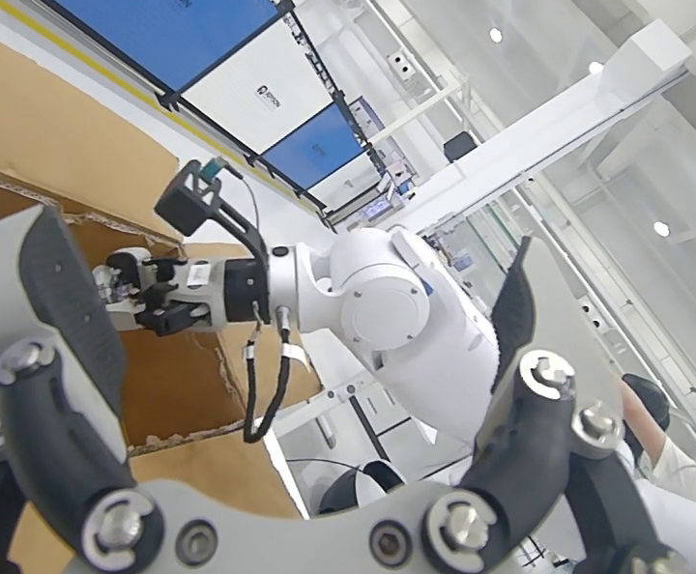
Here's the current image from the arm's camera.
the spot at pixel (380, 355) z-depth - 0.41m.
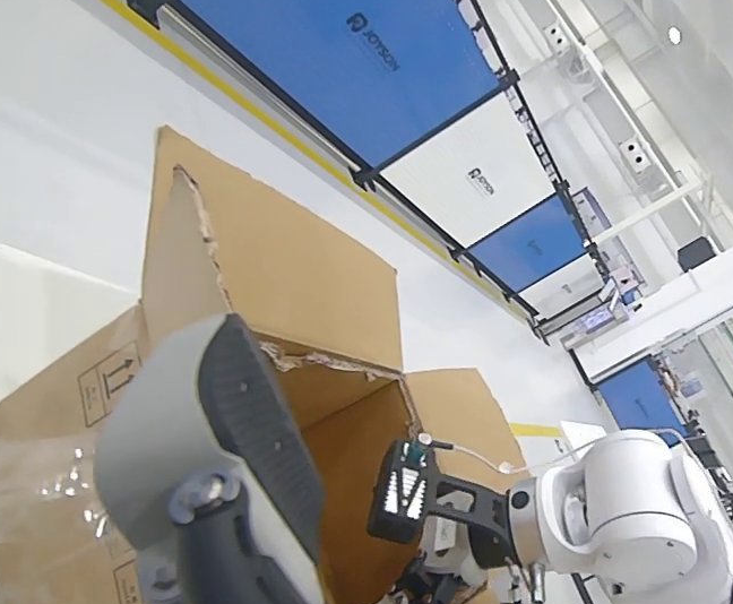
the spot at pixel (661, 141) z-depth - 8.23m.
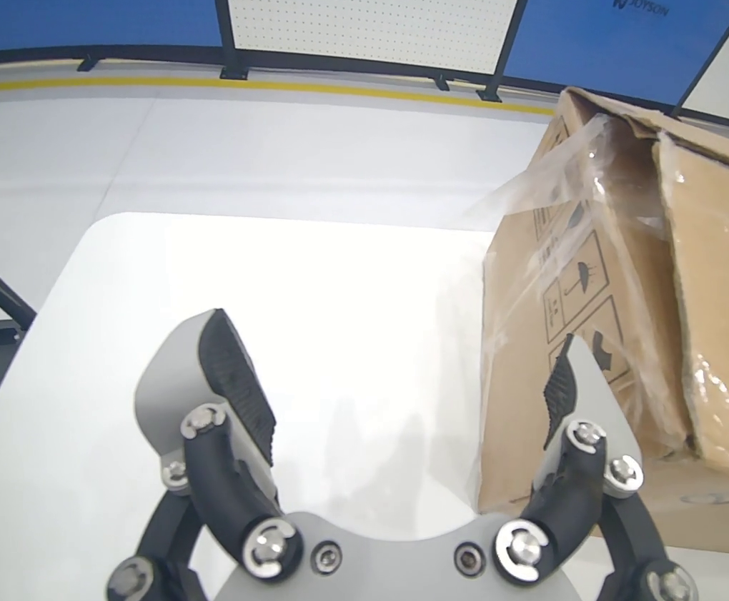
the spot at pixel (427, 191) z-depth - 1.42m.
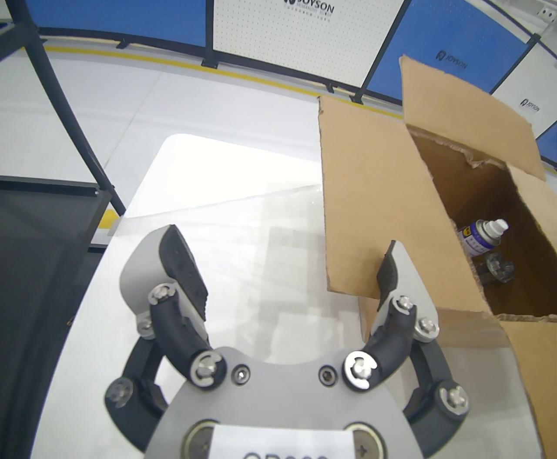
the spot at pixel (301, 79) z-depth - 2.05m.
